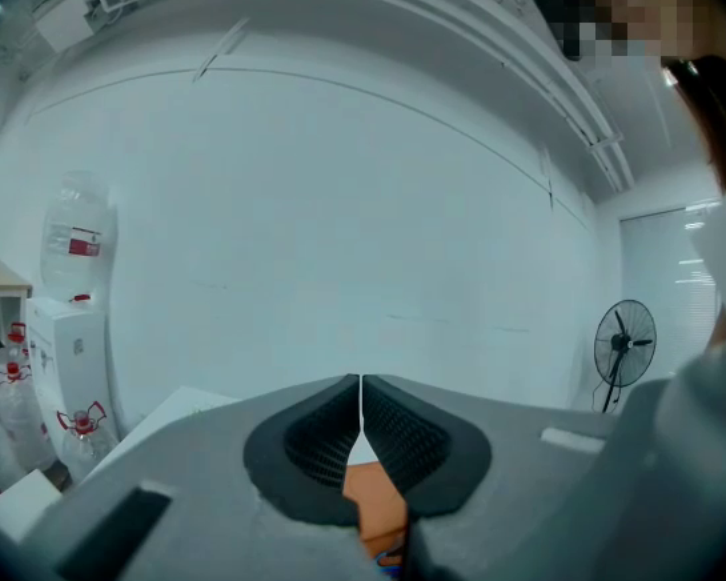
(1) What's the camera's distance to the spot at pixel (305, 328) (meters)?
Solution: ~0.758 m
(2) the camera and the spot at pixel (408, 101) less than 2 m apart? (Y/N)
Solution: Y
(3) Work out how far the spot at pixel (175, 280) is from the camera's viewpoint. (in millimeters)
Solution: ~621 mm
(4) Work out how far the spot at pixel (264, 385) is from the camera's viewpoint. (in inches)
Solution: ~28.4 in
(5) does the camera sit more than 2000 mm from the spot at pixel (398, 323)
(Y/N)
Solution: N
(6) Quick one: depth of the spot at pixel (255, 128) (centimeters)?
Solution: ~66.5 cm
